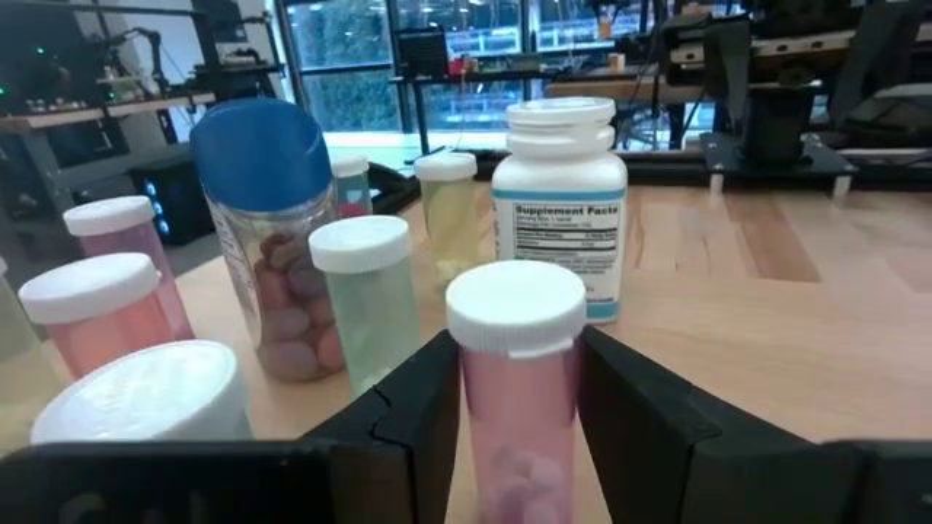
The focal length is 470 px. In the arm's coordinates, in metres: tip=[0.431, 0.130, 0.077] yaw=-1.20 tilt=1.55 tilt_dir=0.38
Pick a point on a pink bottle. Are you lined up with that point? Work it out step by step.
Pink bottle: pixel (513, 393)
Spot straight below the gripper: (514, 348)
Gap right in the picture ~ -0.002 m
Gap up in the picture ~ -0.022 m
Picture right, in the arm's axes = (cos(yaw), sin(yaw)) = (cos(-1.20), sin(-1.20)) = (0.362, -0.932)
Picture up, in the arm's axes = (-sin(yaw), cos(yaw)) = (0.932, 0.362)
Move = gap right * picture right + gap up * picture up = -0.002 * (0.362, -0.932) + (-0.022) * (0.932, 0.362) = (-0.021, -0.006) m
New position = tip + move = (0.431, 0.130) + (-0.021, -0.006) = (0.410, 0.124) m
Length of the move = sqrt((-0.021)**2 + (-0.006)**2) = 0.022 m
Lined up (within 0.02 m)? 0.022 >= 0.02, so no
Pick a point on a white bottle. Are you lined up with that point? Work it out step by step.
White bottle: pixel (561, 204)
Spot straight below the gripper: (514, 348)
Gap right in the picture ~ 0.023 m
Gap up in the picture ~ 0.069 m
Picture right, in the arm's axes = (cos(yaw), sin(yaw)) = (cos(-1.20), sin(-1.20)) = (0.362, -0.932)
Picture up, in the arm's axes = (-sin(yaw), cos(yaw)) = (0.932, 0.362)
Move = gap right * picture right + gap up * picture up = 0.023 * (0.362, -0.932) + 0.069 * (0.932, 0.362) = (0.073, 0.004) m
New position = tip + move = (0.431, 0.130) + (0.073, 0.004) = (0.504, 0.134) m
Length of the move = sqrt(0.073**2 + 0.004**2) = 0.073 m
Lined up (within 0.02 m)? 0.073 >= 0.02, so no
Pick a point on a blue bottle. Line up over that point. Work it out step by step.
Blue bottle: pixel (262, 219)
Spot straight below the gripper: (514, 348)
Gap right in the picture ~ -0.070 m
Gap up in the picture ~ 0.038 m
Picture right, in the arm's axes = (cos(yaw), sin(yaw)) = (cos(-1.20), sin(-1.20)) = (0.362, -0.932)
Picture up, in the arm's axes = (-sin(yaw), cos(yaw)) = (0.932, 0.362)
Move = gap right * picture right + gap up * picture up = -0.070 * (0.362, -0.932) + 0.038 * (0.932, 0.362) = (0.010, 0.079) m
New position = tip + move = (0.431, 0.130) + (0.010, 0.079) = (0.441, 0.209) m
Length of the move = sqrt(0.010**2 + 0.079**2) = 0.080 m
Already lined up (within 0.02 m)? 0.080 >= 0.02, so no
